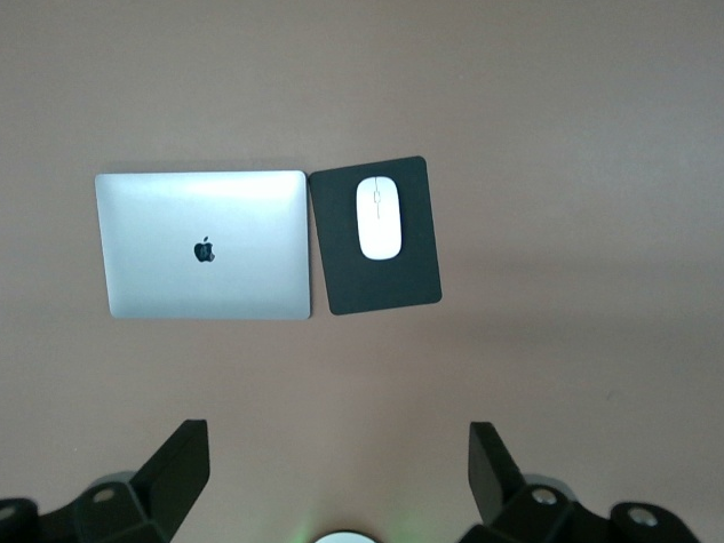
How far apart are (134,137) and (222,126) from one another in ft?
0.419

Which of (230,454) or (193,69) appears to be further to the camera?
(230,454)

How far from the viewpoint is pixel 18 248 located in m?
0.659

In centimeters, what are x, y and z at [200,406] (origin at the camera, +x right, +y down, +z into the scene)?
(-25.0, 21.0, 68.5)

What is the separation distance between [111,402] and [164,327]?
0.157 meters

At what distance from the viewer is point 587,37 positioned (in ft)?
1.887

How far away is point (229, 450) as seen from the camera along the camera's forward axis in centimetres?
69.5

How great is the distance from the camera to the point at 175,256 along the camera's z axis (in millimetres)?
642

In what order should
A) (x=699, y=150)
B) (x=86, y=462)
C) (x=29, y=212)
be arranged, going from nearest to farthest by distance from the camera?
(x=699, y=150) < (x=29, y=212) < (x=86, y=462)

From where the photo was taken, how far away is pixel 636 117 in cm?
58.7

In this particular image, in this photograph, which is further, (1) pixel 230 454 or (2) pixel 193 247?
(1) pixel 230 454

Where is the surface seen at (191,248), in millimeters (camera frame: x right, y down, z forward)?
(-245, -33, 638)

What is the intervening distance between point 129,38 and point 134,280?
0.335 metres

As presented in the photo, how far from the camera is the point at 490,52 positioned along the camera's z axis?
58.4 centimetres

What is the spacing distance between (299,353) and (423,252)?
0.239 meters

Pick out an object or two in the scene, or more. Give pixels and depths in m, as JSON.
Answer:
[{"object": "mouse", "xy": [379, 217], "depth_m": 0.607}]

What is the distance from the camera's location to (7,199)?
0.648m

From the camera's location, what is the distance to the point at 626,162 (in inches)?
23.51
